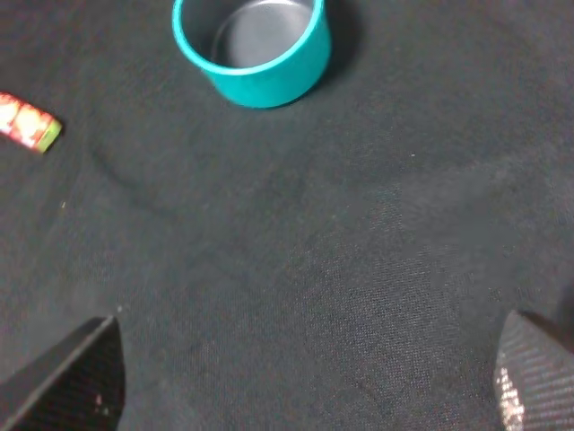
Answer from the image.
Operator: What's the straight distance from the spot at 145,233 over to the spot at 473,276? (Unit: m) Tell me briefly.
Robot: Measured point to point, the spot at 145,233 and the spot at 473,276 are 0.242 metres apart.
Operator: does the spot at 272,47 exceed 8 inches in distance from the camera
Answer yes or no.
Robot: yes
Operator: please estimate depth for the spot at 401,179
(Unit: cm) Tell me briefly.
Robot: The estimated depth of the spot at 401,179 from the camera is 39.7 centimetres.
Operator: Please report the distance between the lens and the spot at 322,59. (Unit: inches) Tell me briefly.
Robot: In this image, the depth of the spot at 322,59 is roughly 16.5 inches.
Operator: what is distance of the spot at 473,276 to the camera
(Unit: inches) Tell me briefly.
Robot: Measured from the camera, the spot at 473,276 is 14.5 inches away.
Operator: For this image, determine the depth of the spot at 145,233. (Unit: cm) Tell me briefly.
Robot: The spot at 145,233 appears at a camera distance of 42.4 centimetres.
